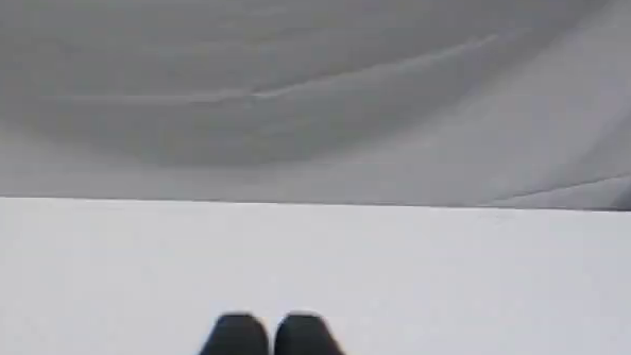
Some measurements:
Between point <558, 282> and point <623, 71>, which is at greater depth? point <623, 71>
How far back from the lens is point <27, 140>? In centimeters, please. about 70.9 cm
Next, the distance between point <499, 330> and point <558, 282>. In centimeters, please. about 6.6 cm
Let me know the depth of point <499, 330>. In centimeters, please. about 49.8 cm
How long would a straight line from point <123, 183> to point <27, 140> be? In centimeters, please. about 7.9 cm
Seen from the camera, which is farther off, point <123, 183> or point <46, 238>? point <123, 183>
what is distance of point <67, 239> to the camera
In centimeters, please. about 58.0 cm
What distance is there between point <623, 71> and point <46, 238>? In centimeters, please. about 52.5 cm
